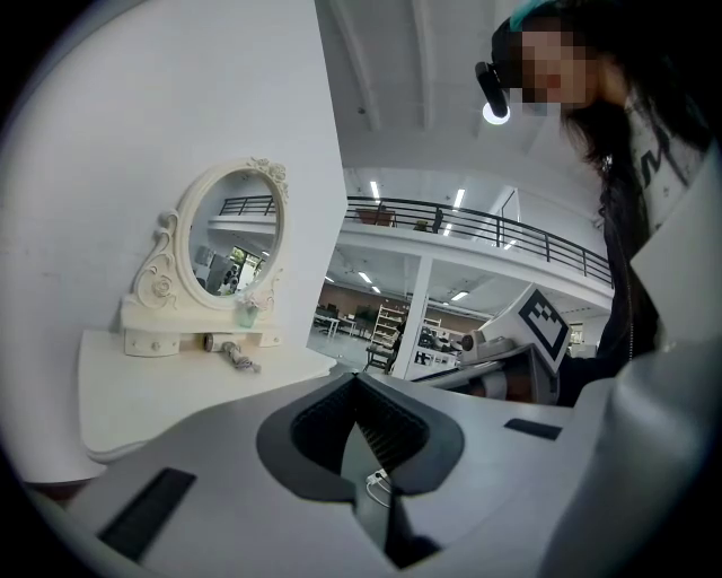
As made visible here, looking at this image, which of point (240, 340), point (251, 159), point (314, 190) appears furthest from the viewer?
point (314, 190)

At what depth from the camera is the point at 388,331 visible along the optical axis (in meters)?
5.726

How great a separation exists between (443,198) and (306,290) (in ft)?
16.755

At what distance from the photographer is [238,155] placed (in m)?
0.477

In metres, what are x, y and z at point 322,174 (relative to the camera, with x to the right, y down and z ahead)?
(-0.245, -0.793, 1.046)

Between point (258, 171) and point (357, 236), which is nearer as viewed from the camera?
point (258, 171)

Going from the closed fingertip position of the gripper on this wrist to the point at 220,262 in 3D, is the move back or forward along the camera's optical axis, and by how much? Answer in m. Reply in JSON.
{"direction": "forward", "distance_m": 0.482}

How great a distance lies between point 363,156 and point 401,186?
55.32 inches

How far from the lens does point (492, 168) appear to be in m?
3.066

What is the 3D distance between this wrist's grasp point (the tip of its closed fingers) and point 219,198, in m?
0.769

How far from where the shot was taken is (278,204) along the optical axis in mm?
784

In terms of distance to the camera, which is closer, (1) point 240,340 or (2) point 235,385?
(2) point 235,385

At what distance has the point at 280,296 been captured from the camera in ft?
3.104

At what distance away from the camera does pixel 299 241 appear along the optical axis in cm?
100.8

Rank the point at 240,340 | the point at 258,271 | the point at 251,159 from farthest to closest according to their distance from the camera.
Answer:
the point at 258,271 > the point at 240,340 > the point at 251,159

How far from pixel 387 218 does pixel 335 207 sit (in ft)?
8.340

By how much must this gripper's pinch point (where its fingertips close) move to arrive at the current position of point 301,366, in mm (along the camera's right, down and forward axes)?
(-251, 289, 580)

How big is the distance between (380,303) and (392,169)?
4253 millimetres

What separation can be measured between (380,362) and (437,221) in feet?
10.764

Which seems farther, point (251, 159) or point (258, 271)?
point (258, 271)

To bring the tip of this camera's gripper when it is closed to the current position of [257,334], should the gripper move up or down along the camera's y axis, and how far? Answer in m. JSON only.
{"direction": "down", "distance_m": 0.168}

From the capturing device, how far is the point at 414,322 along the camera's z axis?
9.076 ft

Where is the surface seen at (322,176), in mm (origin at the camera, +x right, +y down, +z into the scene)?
(-247, -784, 1060)

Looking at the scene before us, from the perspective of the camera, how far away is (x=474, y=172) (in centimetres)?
335.5

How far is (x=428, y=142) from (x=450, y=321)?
5.237 metres

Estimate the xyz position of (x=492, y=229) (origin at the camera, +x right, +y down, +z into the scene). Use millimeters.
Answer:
(3007, -1306, 3107)

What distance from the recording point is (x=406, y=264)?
3743 millimetres
